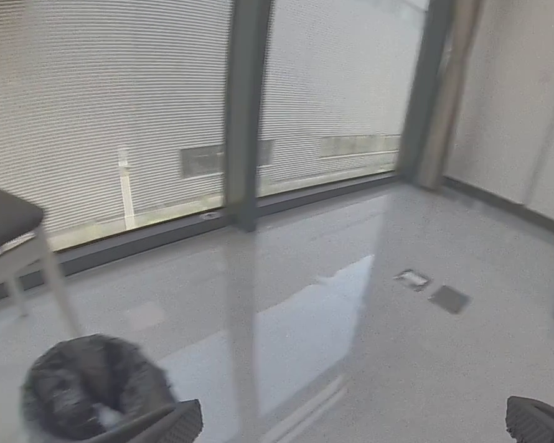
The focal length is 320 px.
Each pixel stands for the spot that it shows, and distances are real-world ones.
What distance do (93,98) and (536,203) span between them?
259.3cm

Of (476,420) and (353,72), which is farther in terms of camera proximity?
(353,72)

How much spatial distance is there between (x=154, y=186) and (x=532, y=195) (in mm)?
2357

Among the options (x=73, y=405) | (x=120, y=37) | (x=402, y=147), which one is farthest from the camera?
(x=402, y=147)

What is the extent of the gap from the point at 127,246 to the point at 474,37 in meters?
2.362

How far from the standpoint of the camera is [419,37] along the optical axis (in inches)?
74.95

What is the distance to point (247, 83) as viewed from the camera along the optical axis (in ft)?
3.880

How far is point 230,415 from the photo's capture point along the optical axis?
67.0cm

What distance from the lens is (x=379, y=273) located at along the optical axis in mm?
1207

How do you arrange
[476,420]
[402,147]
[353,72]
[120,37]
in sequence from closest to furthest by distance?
[476,420] < [120,37] < [353,72] < [402,147]

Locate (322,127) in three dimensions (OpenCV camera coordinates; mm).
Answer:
(233, -509, 1697)

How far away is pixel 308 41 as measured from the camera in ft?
4.625

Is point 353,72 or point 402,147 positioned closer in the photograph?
point 353,72

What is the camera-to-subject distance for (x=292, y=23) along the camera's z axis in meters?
1.311

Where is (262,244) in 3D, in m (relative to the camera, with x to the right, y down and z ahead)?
(-0.060, 0.095, 1.352)

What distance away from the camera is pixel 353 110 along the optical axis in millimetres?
1805

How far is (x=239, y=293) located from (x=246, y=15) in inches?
39.07

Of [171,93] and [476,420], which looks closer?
[476,420]

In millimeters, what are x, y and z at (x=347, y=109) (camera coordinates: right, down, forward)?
(384, -643, 1765)

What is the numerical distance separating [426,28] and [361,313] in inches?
79.92

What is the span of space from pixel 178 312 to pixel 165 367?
20.9 cm

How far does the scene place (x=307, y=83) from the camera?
1511 millimetres

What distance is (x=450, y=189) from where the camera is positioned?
89.44 inches
